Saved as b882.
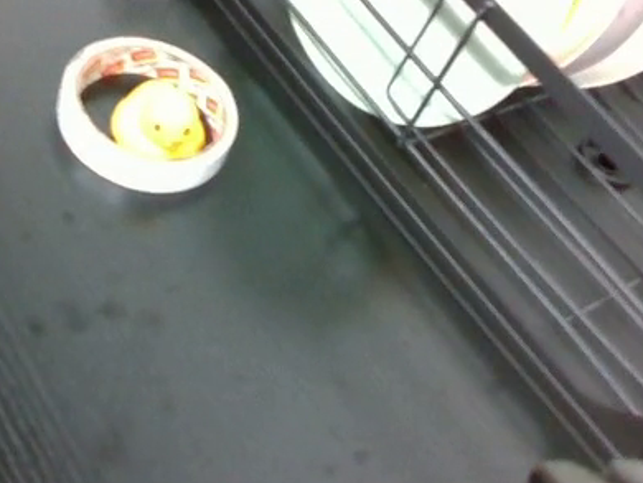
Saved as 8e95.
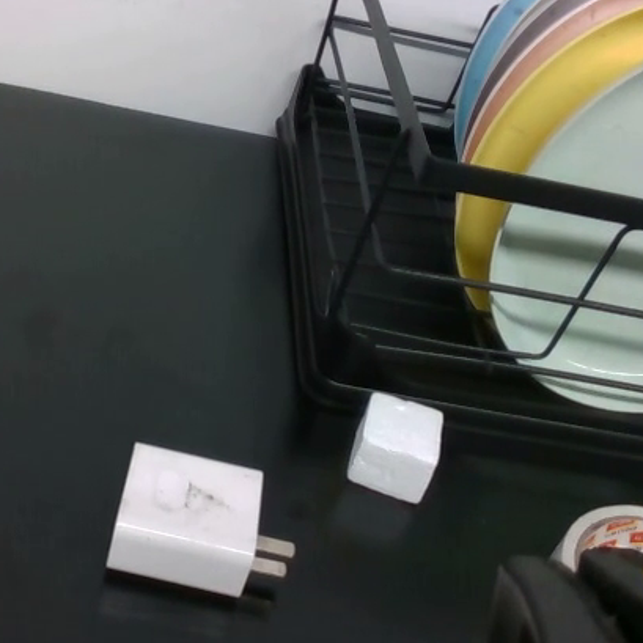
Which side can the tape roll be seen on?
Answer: right
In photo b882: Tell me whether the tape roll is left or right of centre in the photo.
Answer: left
